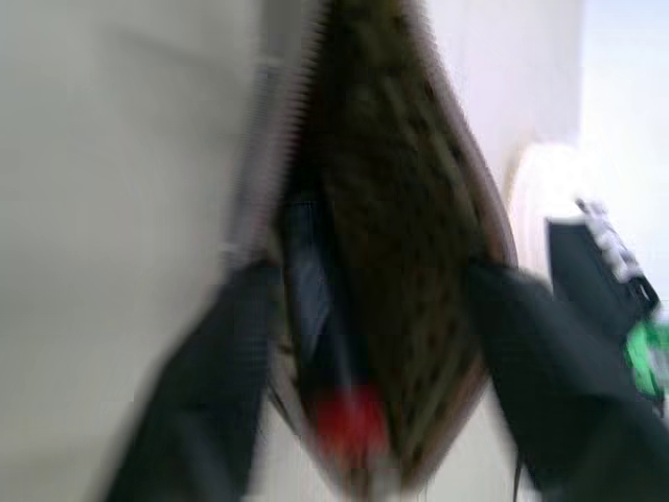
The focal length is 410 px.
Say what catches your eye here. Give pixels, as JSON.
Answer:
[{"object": "red marker", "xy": [345, 418]}]

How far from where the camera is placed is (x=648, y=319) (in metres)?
0.339

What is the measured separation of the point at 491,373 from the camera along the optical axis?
82 mm

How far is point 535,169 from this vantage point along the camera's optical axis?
378 millimetres

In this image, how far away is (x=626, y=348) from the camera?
341 millimetres

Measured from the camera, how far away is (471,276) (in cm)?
9.4

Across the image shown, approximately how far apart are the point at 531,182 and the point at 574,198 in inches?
1.59

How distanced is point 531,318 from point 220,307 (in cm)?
5.6

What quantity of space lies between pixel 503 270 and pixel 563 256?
31.4cm

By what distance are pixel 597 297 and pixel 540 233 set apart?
0.069 m

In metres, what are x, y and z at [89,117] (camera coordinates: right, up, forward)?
(-0.082, 0.046, 0.140)

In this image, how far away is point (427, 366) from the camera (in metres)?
0.131

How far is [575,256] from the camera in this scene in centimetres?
35.0

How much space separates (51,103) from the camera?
133 mm

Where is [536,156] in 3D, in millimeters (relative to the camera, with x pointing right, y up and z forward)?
(195, 88, 384)
